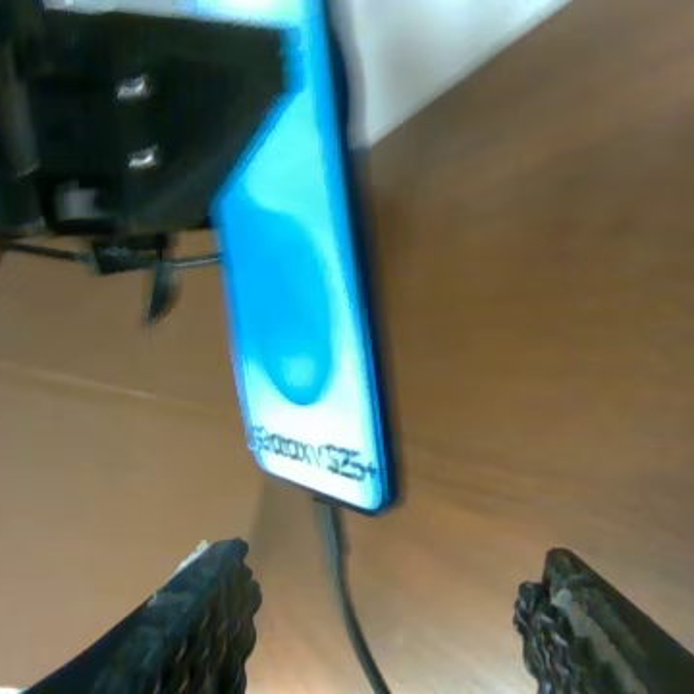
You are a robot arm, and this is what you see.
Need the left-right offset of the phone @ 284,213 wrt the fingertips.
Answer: 3.1 centimeters left
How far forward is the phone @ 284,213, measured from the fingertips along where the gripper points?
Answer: 9.5 centimeters
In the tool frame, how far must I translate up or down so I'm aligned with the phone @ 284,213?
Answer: 3.3 centimeters up
